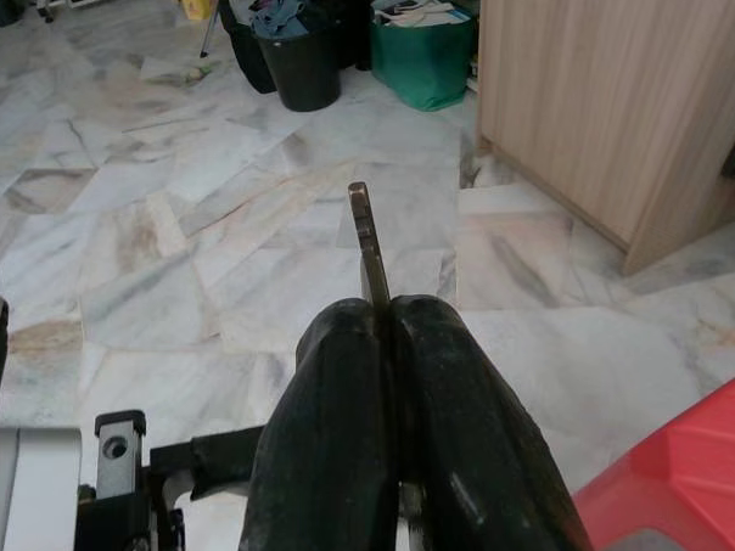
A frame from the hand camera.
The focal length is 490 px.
point <695, 311> depth (mm): 1036
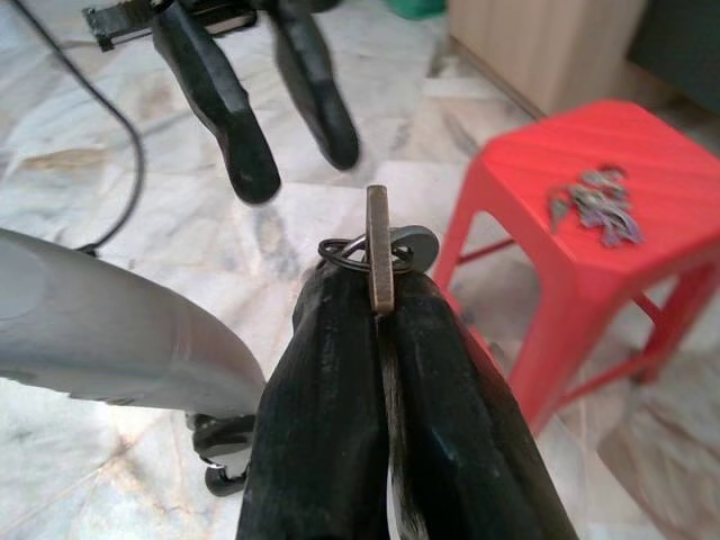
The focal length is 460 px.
point <152, 18> depth (mm): 161
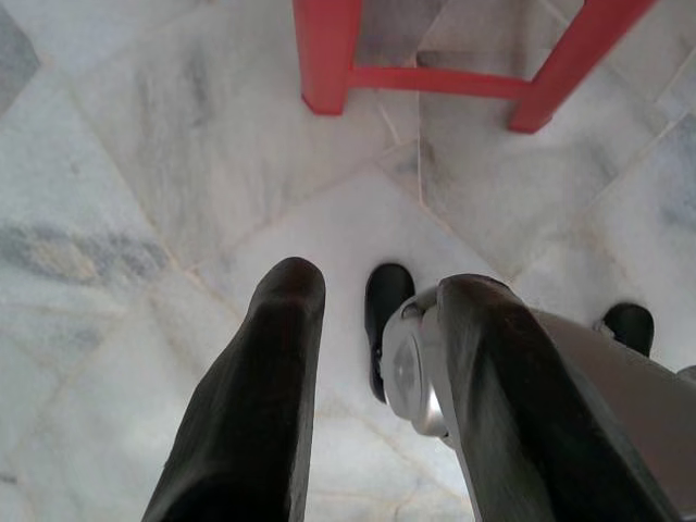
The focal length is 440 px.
the marble floor seen at <131, 162> depth (mm): 639
